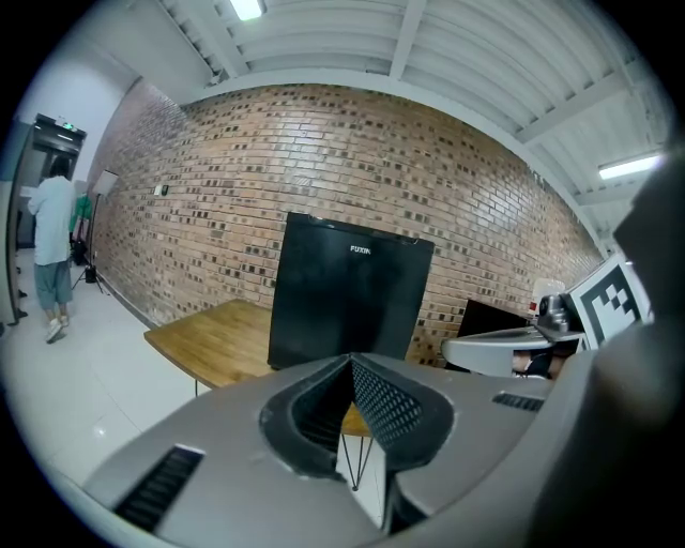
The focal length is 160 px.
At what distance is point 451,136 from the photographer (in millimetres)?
910

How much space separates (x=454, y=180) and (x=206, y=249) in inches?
73.44

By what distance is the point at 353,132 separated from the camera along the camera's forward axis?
911mm

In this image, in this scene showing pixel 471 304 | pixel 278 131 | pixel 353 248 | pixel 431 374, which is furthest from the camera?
pixel 278 131

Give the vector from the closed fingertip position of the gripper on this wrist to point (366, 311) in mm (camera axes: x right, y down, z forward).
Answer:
(45, 62, 312)

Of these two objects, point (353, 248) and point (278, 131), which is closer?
point (353, 248)

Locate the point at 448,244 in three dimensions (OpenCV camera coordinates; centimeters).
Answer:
(69.0, -16.4, 98.2)

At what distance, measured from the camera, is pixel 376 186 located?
947 millimetres

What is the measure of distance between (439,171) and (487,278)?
0.870 m

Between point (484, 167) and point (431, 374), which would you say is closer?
point (431, 374)

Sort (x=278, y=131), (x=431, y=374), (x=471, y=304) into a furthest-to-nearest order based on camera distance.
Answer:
(x=278, y=131) → (x=471, y=304) → (x=431, y=374)

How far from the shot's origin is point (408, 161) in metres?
0.932

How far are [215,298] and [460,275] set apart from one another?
1778 mm

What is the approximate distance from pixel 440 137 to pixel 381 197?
0.728m

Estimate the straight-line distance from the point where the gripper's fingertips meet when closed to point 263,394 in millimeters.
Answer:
71

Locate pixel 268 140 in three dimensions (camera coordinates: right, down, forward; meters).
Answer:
(-0.558, -0.913, 0.906)

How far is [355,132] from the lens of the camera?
0.911m

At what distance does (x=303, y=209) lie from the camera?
3.133ft

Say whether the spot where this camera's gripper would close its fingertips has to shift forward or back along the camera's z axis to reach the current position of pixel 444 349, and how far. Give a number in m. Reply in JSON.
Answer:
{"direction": "forward", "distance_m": 0.030}

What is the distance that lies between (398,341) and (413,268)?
21.8cm

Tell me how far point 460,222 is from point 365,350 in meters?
1.074

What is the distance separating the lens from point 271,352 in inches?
17.10

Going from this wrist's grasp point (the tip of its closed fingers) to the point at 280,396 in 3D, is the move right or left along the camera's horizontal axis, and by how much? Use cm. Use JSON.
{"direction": "left", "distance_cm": 3.5}

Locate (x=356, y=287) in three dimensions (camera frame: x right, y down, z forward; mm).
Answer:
(27, 48, 416)

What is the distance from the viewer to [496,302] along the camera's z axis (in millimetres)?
1024

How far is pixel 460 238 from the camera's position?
3.213 feet

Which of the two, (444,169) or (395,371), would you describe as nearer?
(395,371)
